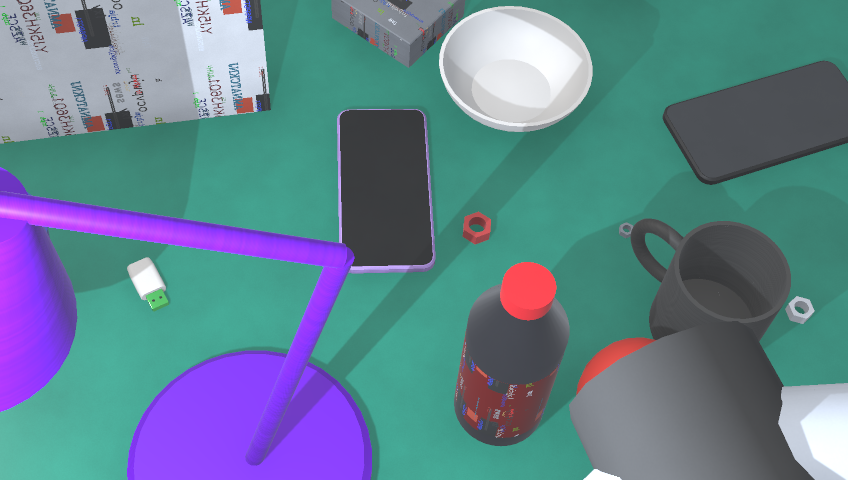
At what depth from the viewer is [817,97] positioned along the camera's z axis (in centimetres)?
94.5

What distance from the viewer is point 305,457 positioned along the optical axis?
2.492 feet

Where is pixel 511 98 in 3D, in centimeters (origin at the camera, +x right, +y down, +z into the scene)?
(6.8, -11.0, 93.4)

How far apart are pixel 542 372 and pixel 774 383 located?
27.6 cm

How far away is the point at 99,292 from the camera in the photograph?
833 millimetres

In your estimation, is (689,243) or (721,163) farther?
(721,163)

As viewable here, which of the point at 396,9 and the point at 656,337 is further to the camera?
the point at 396,9

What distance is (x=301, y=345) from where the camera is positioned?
2.034ft

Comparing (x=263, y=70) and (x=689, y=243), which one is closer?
(x=689, y=243)

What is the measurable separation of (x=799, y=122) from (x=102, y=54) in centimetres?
52.5

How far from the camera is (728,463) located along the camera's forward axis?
15.82 inches

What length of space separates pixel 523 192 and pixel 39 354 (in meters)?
0.442

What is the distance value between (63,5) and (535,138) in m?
0.357

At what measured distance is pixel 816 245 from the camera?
88.3 centimetres

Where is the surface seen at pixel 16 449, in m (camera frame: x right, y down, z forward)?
(-0.262, 0.135, 0.771)

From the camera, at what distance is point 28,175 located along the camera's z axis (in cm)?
88.0

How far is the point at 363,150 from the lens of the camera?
0.896 meters
